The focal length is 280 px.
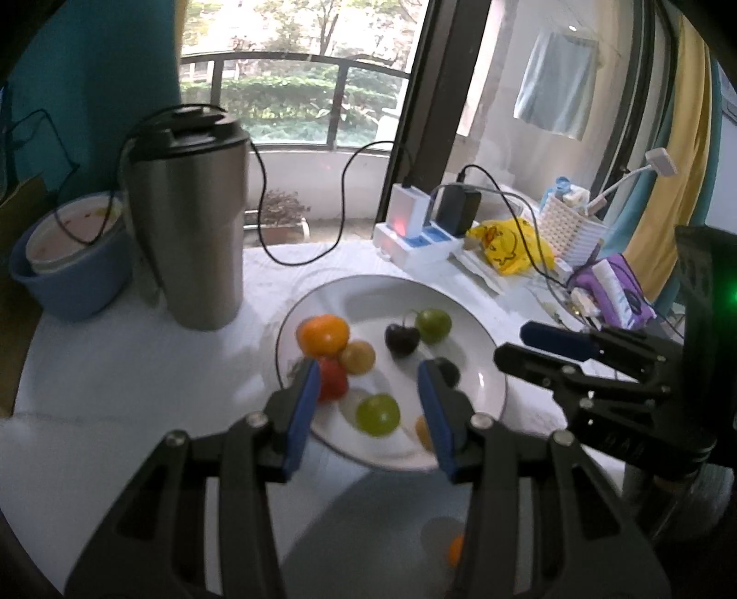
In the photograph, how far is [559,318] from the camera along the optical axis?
30.9cm

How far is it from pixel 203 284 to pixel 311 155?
5.446 ft

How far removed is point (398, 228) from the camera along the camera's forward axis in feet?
1.11

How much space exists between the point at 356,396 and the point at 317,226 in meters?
1.67

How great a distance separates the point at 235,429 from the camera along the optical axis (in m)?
0.07

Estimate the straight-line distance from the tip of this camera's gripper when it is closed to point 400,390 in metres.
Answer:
0.09

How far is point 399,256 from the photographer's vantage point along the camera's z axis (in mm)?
331

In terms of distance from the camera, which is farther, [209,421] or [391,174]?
[391,174]

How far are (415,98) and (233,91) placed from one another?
1462mm

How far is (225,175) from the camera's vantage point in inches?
5.62

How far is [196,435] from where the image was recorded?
5.71 inches

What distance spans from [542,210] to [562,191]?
59 millimetres

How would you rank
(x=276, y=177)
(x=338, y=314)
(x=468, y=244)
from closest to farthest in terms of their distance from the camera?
(x=338, y=314)
(x=468, y=244)
(x=276, y=177)

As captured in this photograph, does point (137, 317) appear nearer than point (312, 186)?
Yes

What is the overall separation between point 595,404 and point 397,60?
2.02 meters

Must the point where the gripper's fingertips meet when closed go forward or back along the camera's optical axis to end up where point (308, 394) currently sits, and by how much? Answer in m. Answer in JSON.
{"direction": "back", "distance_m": 0.031}

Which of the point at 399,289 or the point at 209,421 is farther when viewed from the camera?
the point at 399,289

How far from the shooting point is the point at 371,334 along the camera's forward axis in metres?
0.24

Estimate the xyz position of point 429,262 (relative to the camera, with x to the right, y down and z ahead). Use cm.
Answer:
(8.1, -4.4, 35.1)

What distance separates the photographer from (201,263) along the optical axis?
169 mm

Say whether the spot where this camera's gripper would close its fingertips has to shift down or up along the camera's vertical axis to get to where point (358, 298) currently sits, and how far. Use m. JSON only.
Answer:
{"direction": "up", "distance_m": 0.033}

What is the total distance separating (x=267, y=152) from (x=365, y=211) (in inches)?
32.24

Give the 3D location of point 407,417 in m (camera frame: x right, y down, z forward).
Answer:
(0.030, 0.085, 0.186)

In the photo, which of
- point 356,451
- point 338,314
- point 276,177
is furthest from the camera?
point 276,177

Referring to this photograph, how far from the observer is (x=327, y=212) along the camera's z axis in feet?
6.01

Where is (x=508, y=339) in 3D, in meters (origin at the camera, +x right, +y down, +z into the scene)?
(0.153, 0.046, 0.272)

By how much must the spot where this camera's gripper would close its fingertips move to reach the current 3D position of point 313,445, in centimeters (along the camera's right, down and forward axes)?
(-3.4, 6.2, 3.3)
